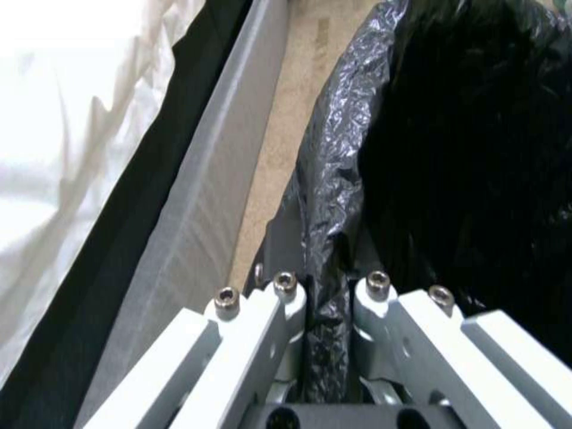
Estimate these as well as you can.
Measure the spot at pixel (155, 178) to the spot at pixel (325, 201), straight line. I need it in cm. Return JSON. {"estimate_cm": 41.6}
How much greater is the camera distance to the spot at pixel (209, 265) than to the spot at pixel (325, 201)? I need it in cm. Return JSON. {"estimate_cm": 40.9}
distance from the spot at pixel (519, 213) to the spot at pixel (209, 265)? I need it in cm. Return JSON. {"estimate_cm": 43.5}
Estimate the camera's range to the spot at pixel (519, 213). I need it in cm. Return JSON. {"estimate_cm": 19.7}
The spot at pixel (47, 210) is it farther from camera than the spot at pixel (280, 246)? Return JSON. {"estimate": true}
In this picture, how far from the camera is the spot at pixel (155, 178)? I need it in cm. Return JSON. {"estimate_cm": 45.4}
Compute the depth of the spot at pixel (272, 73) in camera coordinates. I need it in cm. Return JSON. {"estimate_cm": 89.0}
